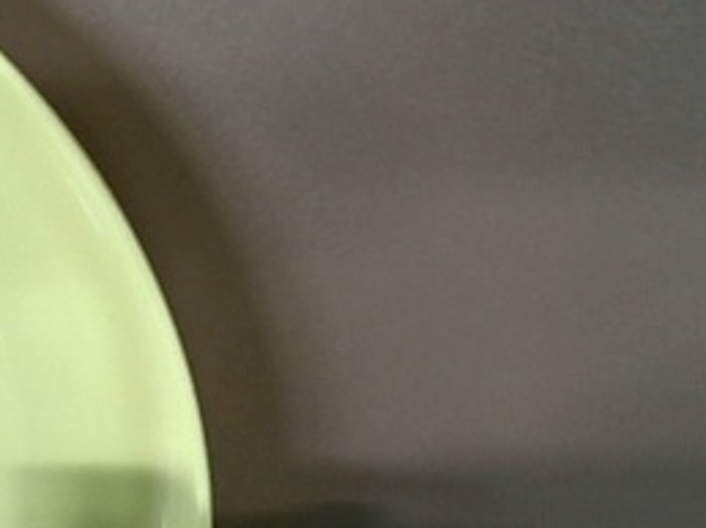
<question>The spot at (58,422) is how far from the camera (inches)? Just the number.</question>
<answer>6.4</answer>
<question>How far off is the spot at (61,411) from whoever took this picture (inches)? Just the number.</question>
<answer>6.4</answer>
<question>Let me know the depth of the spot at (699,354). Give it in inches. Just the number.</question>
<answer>6.1</answer>
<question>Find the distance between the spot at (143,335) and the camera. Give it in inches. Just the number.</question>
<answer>6.0</answer>
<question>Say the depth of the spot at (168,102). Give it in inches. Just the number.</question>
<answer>5.9</answer>
